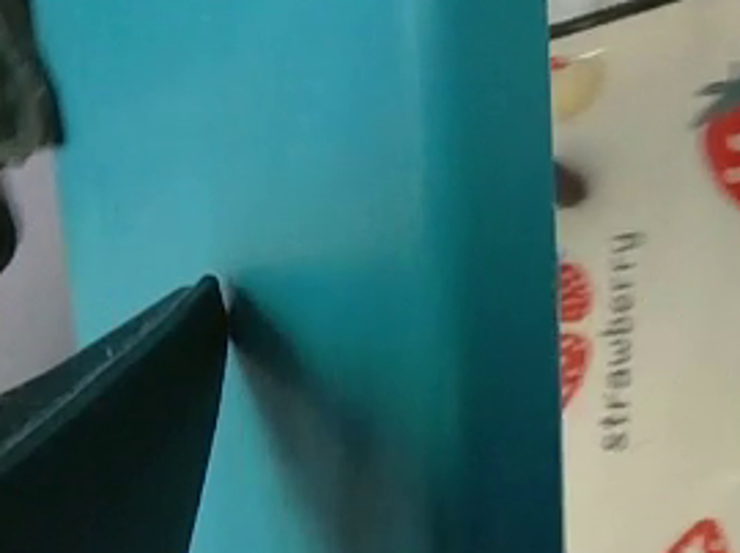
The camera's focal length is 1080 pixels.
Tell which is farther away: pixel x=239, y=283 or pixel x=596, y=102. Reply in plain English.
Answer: That would be pixel x=596, y=102.
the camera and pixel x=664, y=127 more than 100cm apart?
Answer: No
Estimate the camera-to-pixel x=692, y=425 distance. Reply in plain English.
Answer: About 48.5cm from the camera.
